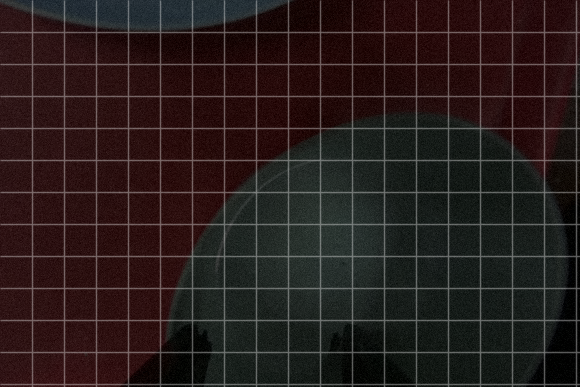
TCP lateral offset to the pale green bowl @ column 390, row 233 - Right by 4.4 cm.
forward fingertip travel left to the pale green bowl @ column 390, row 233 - 5.1 cm.
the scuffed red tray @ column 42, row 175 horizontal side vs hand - Left.
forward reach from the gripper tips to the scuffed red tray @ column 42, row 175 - 3.9 cm.
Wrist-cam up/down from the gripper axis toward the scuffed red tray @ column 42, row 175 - Up.
